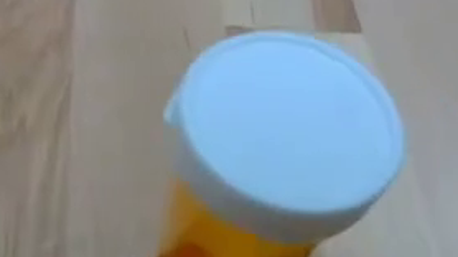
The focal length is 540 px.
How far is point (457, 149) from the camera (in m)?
0.14
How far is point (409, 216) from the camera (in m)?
0.13
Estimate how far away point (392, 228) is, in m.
0.13
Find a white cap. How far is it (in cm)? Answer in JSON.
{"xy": [284, 116], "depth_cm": 5.9}
